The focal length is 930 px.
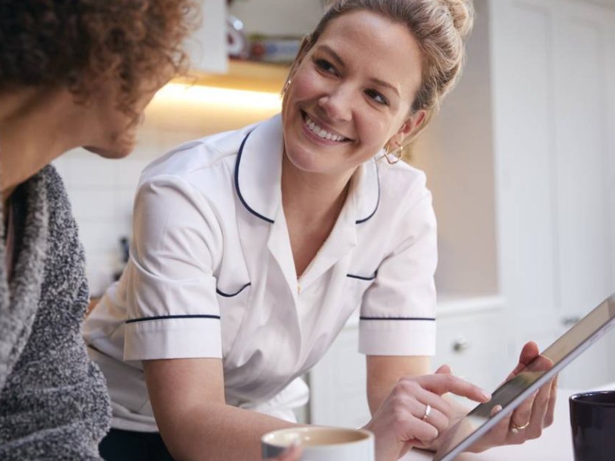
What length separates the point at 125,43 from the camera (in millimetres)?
774

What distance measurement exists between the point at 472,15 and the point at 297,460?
3.44 feet

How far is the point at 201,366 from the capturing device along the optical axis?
1.22m

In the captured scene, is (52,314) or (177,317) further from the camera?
(177,317)

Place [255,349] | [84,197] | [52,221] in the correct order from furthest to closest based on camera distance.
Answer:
[84,197] → [255,349] → [52,221]

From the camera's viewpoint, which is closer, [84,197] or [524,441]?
[524,441]

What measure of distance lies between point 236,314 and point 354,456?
66 cm

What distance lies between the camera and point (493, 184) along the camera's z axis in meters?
3.64

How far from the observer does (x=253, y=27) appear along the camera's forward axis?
358 cm

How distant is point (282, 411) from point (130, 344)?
1.51ft

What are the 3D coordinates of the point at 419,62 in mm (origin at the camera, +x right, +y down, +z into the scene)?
(175, -264, 1458)

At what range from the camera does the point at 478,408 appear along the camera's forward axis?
3.52ft

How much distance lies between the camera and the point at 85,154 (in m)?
3.13

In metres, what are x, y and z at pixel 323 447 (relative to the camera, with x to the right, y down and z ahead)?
(0.01, 0.18, 0.77)

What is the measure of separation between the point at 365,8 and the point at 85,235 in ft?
6.26

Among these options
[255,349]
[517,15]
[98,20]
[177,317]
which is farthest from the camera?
[517,15]

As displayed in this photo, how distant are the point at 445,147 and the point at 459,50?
228 cm

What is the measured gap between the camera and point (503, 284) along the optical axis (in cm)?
365

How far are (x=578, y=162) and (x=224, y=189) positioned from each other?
10.0 ft

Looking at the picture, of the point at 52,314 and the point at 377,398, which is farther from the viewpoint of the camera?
the point at 377,398

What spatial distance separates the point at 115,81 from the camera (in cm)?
80

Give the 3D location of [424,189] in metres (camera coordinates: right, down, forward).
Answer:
(0.21, -0.07, 1.63)

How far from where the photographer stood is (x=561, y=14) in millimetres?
4012
